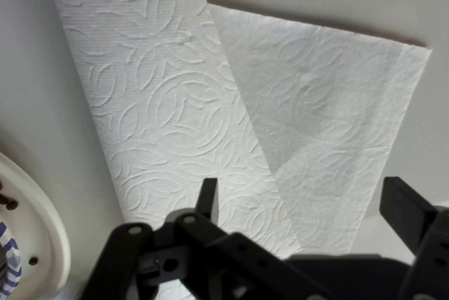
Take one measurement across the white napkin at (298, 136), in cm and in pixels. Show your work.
Physical size ≈ 14.8 cm
Edge pixels: (285, 204), (321, 26)
Size in pixels = sqrt((321 - 285)^2 + (204 - 26)^2) = 182 px
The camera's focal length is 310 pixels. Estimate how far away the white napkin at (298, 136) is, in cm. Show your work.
Distance = focal length * physical size / size in pixels = 310 * 14.8 / 182 = 25.2 cm
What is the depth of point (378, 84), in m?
0.231
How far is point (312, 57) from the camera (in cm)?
22.4
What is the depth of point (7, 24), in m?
0.217
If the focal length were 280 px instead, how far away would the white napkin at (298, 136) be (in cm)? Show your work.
Distance = focal length * physical size / size in pixels = 280 * 14.8 / 182 = 22.8 cm
